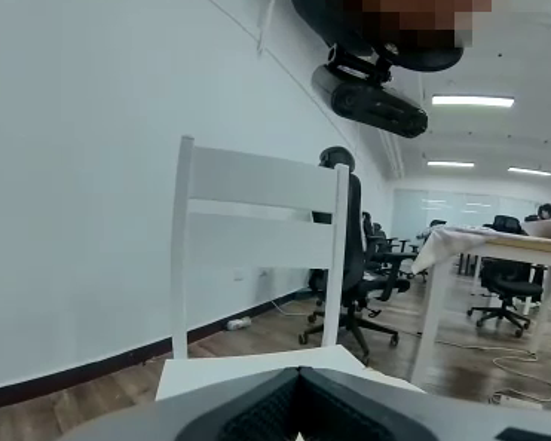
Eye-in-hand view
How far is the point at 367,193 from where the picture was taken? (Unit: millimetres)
Estimated at 4449 mm.
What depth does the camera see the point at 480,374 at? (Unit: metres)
Maybe 0.741 m.
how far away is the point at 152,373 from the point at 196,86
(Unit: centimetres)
Estimated: 145.3 cm.
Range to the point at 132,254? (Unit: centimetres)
That's 91.1 cm.
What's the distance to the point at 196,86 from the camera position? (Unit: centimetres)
114.5 cm from the camera.
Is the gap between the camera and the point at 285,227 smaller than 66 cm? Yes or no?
yes
